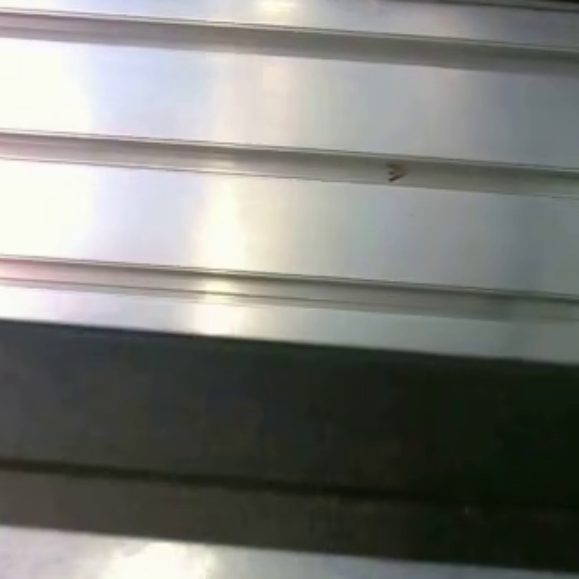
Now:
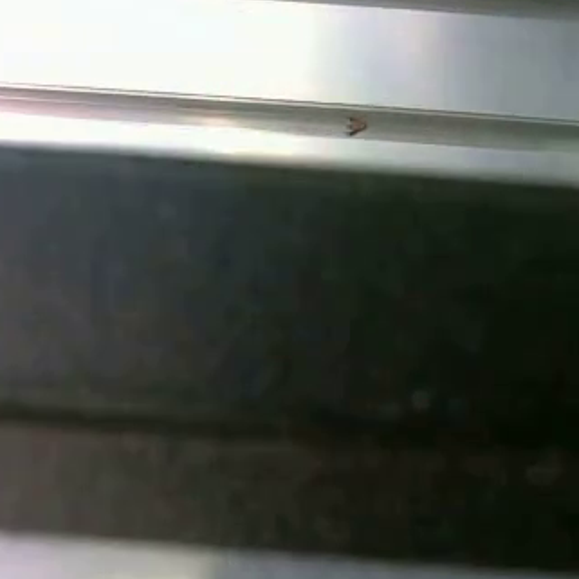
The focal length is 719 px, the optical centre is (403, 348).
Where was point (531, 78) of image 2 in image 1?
[558, 131]
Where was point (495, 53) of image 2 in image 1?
[525, 107]
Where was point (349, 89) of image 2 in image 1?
[391, 139]
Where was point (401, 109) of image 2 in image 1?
[439, 158]
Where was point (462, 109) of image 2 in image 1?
[495, 158]
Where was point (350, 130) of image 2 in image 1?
[391, 176]
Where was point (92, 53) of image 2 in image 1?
[157, 106]
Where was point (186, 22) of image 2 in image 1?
[243, 78]
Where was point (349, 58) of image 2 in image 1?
[391, 112]
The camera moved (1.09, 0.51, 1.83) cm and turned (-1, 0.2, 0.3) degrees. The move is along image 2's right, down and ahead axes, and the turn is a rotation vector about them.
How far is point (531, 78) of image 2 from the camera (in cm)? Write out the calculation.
Same point in image 1: (558, 131)
Lens distortion: small
With the camera's turn undone = (558, 131) rotated by (1, -0.2, -0.3) degrees = (555, 117)
Shift in y = 117 - 78 = 39 px
Pixels from centre = 117 - 348 = -231 px
Depth = (focal length * move down - pixels from centre * move ahead) / shift = (719 * 0.51 - (-231) * 1.83) / 39 = (366.69 - (-422.73)) / 39 = 789.42 / 39 = 20.2 cm
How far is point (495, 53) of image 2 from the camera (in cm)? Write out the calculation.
Same point in image 1: (525, 107)
Lens distortion: small
With the camera's turn undone = (525, 107) rotated by (1, -0.2, -0.3) degrees = (522, 92)
Shift in y = 92 - 53 = 39 px
Pixels from centre = 92 - 348 = -256 px
Depth = (focal length * move down - pixels from centre * move ahead) / shift = (719 * 0.51 - (-256) * 1.83) / 39 = (366.69 - (-468.48)) / 39 = 835.17 / 39 = 21.4 cm
